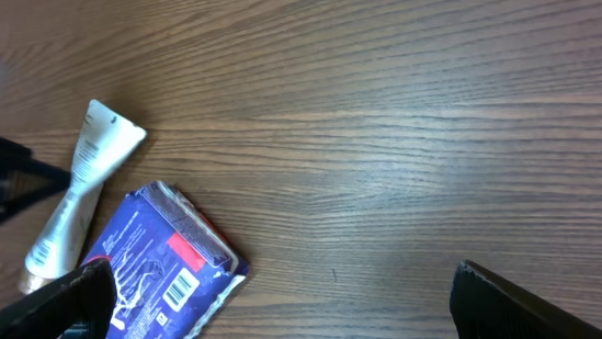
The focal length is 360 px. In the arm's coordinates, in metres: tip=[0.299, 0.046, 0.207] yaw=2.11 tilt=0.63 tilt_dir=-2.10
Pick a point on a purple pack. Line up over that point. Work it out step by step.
Purple pack: at (180, 270)
Spot straight below the gripper: (366, 217)
Offset right in the image ~ -0.146 m
Offset up in the image ~ -0.044 m
Image right, in the arm's axes = (cos(yaw), sin(yaw)) = (cos(2.11), sin(2.11)) = (-0.513, 0.858)
Image up, in the arm's axes = (-sin(yaw), cos(yaw)) = (-0.858, -0.513)
Move = offset right * image right + offset up * image up = -0.146 * (-0.513, 0.858) + (-0.044) * (-0.858, -0.513) = (0.113, -0.103) m
Goal = tip + move = (0.299, 0.046) + (0.113, -0.103) = (0.412, -0.057) m
Distance to move = sqrt(0.113**2 + (-0.103)**2) = 0.153 m
Already lined up (within 0.02 m)? 0.153 >= 0.02, so no
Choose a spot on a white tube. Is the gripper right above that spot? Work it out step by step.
White tube: at (110, 139)
Spot straight below the gripper: (366, 217)
Offset right in the image ~ -0.244 m
Offset up in the image ~ 0.071 m
Image right, in the arm's axes = (cos(yaw), sin(yaw)) = (cos(2.11), sin(2.11)) = (-0.513, 0.858)
Image up, in the arm's axes = (-sin(yaw), cos(yaw)) = (-0.858, -0.513)
Move = offset right * image right + offset up * image up = -0.244 * (-0.513, 0.858) + 0.071 * (-0.858, -0.513) = (0.064, -0.246) m
Goal = tip + move = (0.299, 0.046) + (0.064, -0.246) = (0.363, -0.200) m
Distance to move = sqrt(0.064**2 + (-0.246)**2) = 0.254 m
Lined up (within 0.02 m)? 0.254 >= 0.02, so no
